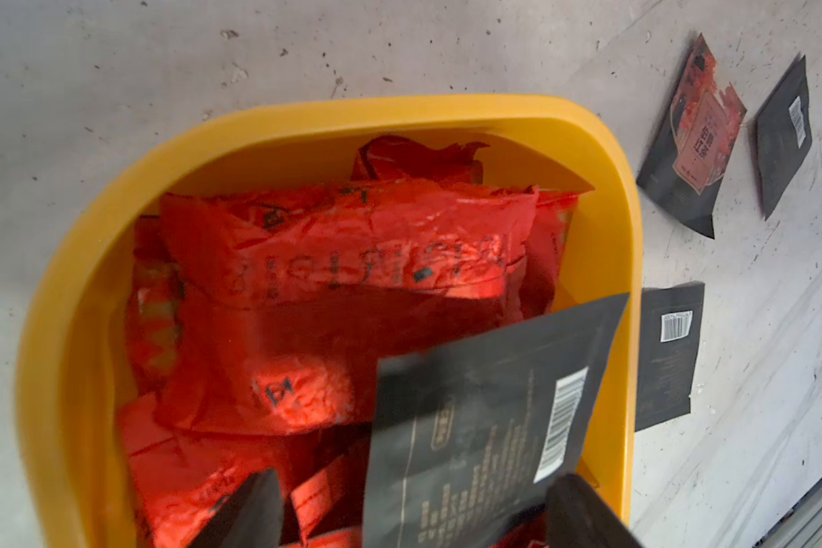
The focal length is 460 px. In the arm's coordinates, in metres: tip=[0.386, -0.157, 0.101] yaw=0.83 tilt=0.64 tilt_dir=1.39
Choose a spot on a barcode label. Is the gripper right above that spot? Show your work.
Barcode label: pixel (568, 392)
Going straight down, the gripper lands at: (391, 466)
Offset right in the image: about 0.060 m
Offset up in the image: about 0.002 m
Image right, in the arm's axes = (cos(yaw), sin(yaw)) = (cos(0.83), sin(0.83)) = (0.675, 0.738)
Image up, in the arm's axes = (-sin(yaw), cos(yaw)) = (-0.738, 0.675)
Move = offset right * image right + offset up * image up = 0.060 * (0.675, 0.738) + 0.002 * (-0.738, 0.675) = (0.039, 0.046) m
Goal = tip + move = (0.386, -0.157) + (0.039, 0.046) = (0.425, -0.111) m
Distance to move = sqrt(0.039^2 + 0.046^2) = 0.060 m
Lined up (within 0.02 m)? 0.060 >= 0.02, so no
